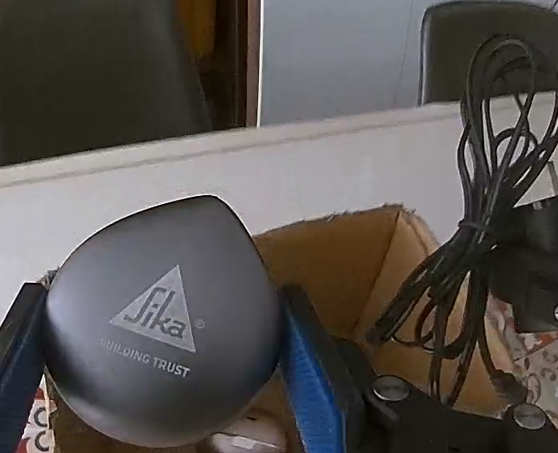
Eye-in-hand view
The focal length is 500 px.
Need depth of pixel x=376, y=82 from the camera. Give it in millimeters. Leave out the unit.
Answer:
1183
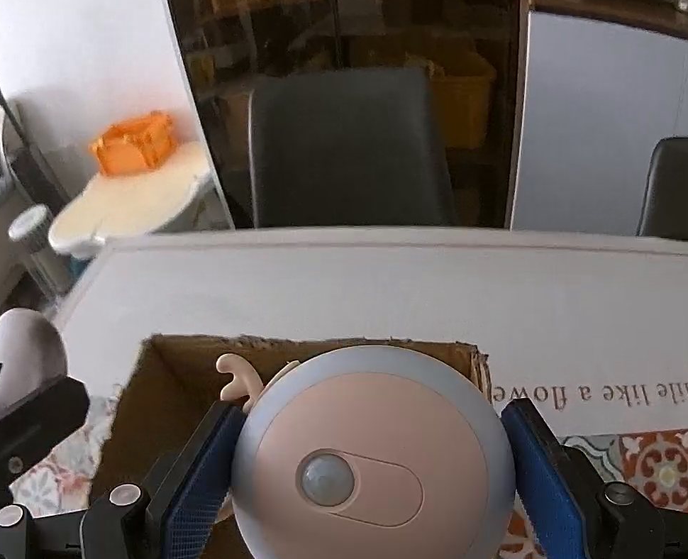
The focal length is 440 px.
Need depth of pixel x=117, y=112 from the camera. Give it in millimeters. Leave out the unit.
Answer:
1491
